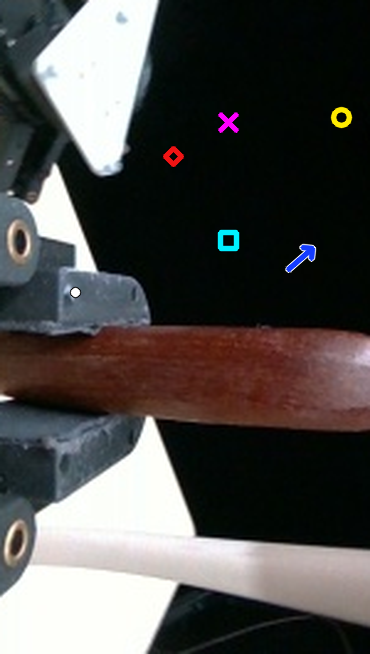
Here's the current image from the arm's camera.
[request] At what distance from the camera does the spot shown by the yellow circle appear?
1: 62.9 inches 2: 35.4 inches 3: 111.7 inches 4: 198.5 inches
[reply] 2
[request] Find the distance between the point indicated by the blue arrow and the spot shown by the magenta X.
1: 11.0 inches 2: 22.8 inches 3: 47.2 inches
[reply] 1
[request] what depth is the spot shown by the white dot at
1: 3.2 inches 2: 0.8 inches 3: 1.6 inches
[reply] 1
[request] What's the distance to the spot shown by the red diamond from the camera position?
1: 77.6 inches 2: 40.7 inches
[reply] 2
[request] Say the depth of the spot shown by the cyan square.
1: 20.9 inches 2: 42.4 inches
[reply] 2
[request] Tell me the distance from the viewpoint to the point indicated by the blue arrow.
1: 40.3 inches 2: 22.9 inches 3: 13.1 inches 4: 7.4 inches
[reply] 1
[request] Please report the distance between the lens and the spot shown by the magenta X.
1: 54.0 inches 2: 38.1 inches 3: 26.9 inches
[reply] 2
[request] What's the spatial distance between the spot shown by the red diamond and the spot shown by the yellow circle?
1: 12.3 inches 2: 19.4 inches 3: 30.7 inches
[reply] 1
